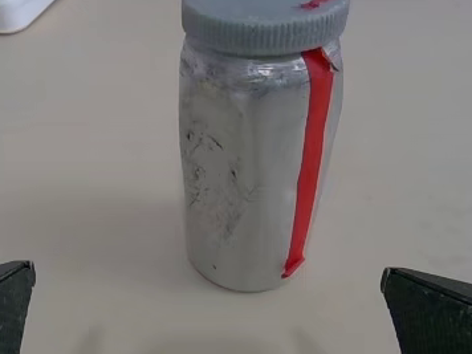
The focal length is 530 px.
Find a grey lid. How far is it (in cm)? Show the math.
Position in the image: (267, 9)
Edges: (182, 11), (348, 11)
Size in pixels = 348 − 182 = 166 px
True size ≈ 4.6 cm
Distance from the camera = focal length × true size ÷ size in pixels = 530 × 4.6 ÷ 166 = 14.7 cm
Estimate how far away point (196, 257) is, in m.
0.210
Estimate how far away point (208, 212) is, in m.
0.187
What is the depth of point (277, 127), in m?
0.157
